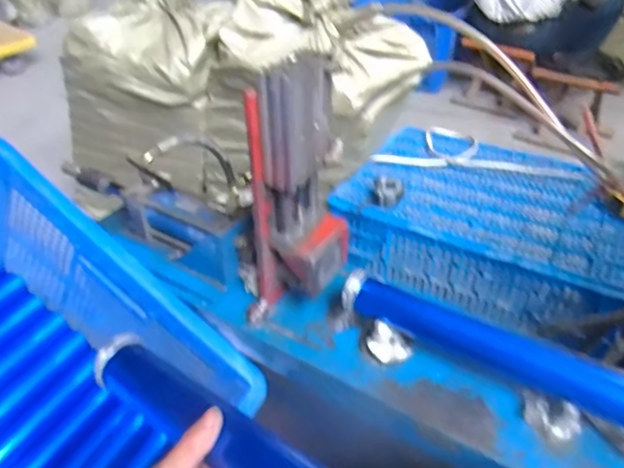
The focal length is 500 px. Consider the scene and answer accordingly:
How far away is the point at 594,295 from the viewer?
978 mm

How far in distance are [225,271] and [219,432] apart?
35.8cm

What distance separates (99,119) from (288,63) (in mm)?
986

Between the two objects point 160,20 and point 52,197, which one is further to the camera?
point 160,20

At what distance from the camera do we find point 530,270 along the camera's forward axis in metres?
0.985

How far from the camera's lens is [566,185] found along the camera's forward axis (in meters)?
1.155

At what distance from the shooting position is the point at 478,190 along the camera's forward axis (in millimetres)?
1178

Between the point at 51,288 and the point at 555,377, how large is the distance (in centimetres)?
84.4

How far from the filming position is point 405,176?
1.229 m

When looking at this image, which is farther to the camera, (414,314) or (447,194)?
(447,194)

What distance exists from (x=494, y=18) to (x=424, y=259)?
1564mm

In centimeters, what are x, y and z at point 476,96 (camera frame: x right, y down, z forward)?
(80.6, -67.4, 247.3)

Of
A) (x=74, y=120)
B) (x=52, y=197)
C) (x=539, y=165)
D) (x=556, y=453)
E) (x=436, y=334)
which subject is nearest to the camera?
(x=556, y=453)

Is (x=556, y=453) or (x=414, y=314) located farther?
(x=414, y=314)

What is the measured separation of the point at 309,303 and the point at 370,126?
0.505m

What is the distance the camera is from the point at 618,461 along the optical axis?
54.6cm

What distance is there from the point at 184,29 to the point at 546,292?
945 millimetres

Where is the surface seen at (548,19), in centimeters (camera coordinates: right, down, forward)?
(98.5, -89.5, 211.2)

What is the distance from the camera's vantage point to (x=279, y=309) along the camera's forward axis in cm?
71.8

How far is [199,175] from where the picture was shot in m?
1.328

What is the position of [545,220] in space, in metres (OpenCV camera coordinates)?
(0.500, -0.029, 1.080)

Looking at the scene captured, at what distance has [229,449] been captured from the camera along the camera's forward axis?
1.254ft

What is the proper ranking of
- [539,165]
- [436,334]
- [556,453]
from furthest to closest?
[539,165] → [436,334] → [556,453]
